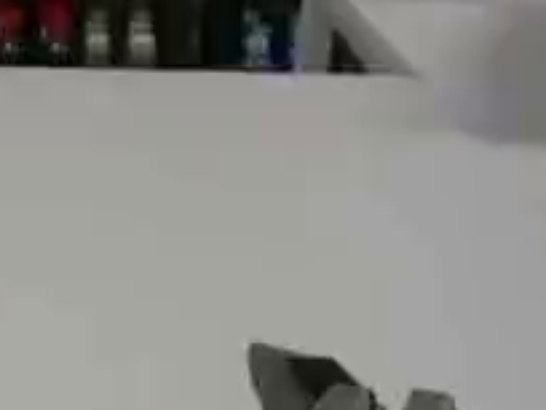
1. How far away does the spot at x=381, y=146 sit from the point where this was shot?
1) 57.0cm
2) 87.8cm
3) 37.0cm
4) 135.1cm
1) 57.0cm
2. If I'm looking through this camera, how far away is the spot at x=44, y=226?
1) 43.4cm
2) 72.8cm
1) 43.4cm
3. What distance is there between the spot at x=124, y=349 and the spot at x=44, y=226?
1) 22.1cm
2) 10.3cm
2) 10.3cm
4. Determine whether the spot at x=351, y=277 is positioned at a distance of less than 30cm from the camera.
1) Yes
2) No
2) No
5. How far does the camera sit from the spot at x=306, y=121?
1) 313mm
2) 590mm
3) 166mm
2) 590mm
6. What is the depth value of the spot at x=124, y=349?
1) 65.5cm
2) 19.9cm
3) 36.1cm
3) 36.1cm
